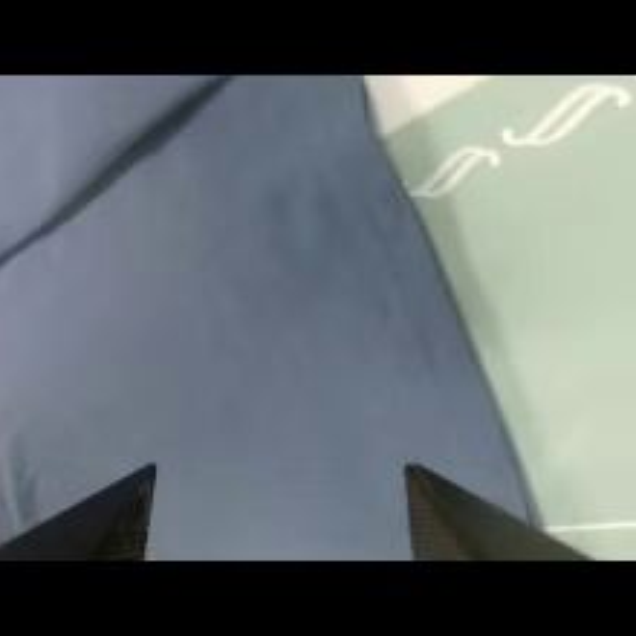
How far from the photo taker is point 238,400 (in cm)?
27.5

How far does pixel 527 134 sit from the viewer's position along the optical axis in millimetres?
192

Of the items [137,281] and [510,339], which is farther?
[137,281]

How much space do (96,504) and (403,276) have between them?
123 mm

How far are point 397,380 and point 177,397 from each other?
109mm

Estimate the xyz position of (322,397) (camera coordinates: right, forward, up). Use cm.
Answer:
(0.2, 25.4, -3.1)

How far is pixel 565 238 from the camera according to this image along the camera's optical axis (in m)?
0.194

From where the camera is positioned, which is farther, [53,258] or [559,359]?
[53,258]

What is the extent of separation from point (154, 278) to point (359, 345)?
0.109 meters

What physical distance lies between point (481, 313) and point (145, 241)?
0.155 metres

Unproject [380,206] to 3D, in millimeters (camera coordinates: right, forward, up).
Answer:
(20, 224, 37)

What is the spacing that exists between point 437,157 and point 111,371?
0.191 metres

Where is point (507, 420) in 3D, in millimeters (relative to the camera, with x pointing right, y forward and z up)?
(61, 218, -33)

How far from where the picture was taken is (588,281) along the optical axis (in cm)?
19.3

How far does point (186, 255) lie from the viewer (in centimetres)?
28.2

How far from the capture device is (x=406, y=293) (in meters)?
0.226

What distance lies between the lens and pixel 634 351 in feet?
0.625

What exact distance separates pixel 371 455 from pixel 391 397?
0.98 inches

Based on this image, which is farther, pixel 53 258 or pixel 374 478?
pixel 53 258

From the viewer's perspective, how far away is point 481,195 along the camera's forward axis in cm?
20.4

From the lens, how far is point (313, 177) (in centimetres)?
23.5
